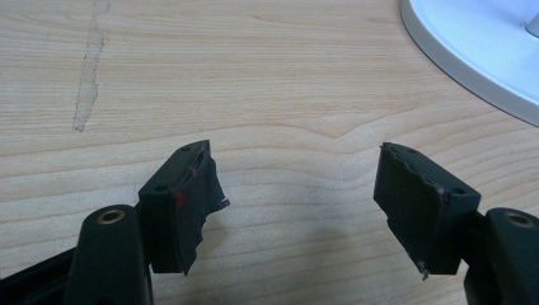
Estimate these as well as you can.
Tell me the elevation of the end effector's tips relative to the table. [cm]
2.1 cm.
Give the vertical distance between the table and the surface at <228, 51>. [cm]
0.0 cm.
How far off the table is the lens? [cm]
11.4 cm.
